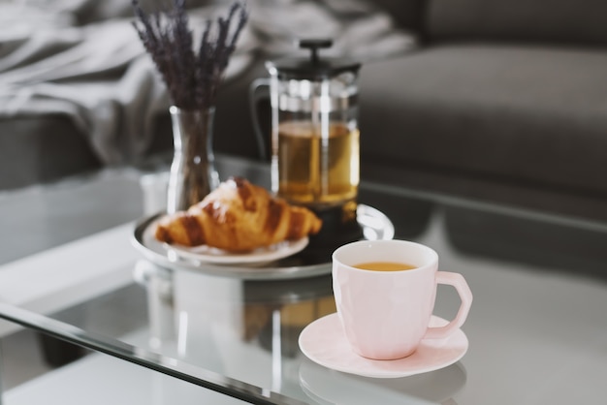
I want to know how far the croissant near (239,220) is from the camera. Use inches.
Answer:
~53.4 in
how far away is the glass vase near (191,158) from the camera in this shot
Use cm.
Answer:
~149.7 cm
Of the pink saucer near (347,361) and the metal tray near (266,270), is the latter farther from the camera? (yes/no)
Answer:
Yes
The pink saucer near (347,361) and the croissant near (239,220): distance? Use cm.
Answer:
~26.4 cm
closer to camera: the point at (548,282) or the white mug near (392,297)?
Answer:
The white mug near (392,297)
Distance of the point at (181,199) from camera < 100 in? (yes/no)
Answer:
Yes
